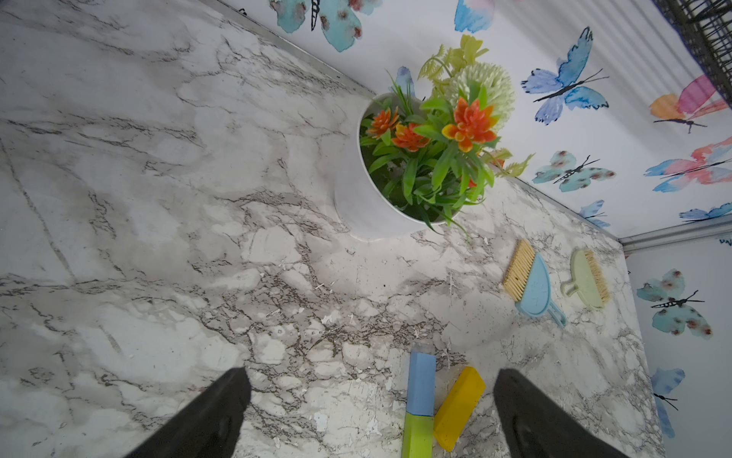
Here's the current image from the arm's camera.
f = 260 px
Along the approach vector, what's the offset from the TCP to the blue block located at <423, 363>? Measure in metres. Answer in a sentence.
The forward distance from the fingertips along the approach axis to the blue block located at <423, 363> is 0.146 m.

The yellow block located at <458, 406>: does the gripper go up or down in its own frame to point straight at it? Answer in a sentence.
In the gripper's own frame, the vertical direction toward the yellow block located at <458, 406> is down.

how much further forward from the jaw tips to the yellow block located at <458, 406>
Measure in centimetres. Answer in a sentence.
Projected onto the approach axis, the distance from the fingertips to the yellow block located at <458, 406> comes to 12.9 cm.

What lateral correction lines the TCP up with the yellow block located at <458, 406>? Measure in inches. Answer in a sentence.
Seen from the wrist camera, the yellow block located at <458, 406> is offset from the fingertips by 4.3 in to the right.

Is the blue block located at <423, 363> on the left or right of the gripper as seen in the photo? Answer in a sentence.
For alignment with the blue block located at <423, 363>, the direction of travel is right.

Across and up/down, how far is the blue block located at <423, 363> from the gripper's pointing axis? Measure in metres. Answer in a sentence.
The alignment correction needed for the blue block located at <423, 363> in the end effector's frame is 0.065 m to the right and 0.181 m down.

